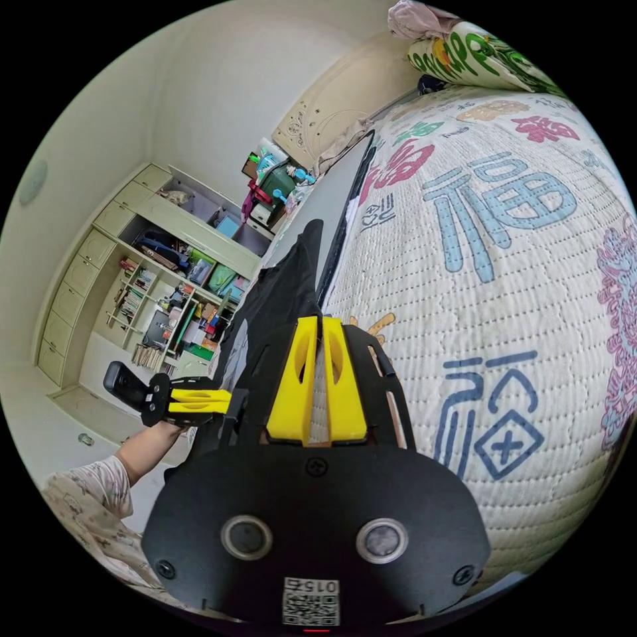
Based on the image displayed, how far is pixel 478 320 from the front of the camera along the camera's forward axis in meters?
0.115

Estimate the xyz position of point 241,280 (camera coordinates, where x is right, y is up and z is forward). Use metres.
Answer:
(-1.444, 0.838, 3.362)

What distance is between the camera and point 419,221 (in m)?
0.210

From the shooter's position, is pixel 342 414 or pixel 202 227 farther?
pixel 202 227

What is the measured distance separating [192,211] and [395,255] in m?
4.263

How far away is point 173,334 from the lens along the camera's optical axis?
8.353ft

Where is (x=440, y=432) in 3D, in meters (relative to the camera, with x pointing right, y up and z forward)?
(0.089, -0.078, 0.105)

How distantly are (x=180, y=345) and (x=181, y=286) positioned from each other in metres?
1.057

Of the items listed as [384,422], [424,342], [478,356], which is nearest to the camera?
[384,422]

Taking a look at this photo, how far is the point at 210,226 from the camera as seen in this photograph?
287.6cm

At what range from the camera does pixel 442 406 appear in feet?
0.370

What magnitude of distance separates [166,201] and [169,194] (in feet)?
0.804

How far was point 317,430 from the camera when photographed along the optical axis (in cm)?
20.0

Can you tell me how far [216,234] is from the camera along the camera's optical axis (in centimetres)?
294.9

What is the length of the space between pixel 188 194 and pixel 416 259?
14.484ft

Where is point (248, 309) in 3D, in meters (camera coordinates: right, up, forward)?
(-0.277, 0.060, 0.730)

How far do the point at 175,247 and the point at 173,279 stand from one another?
61.2cm

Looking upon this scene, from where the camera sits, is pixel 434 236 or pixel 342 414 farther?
pixel 434 236

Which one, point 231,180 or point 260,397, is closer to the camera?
point 260,397

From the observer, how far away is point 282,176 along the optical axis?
1.936 m

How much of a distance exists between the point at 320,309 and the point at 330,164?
1.846m

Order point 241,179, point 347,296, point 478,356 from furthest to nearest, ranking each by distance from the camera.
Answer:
1. point 241,179
2. point 347,296
3. point 478,356

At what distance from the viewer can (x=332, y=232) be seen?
381 millimetres
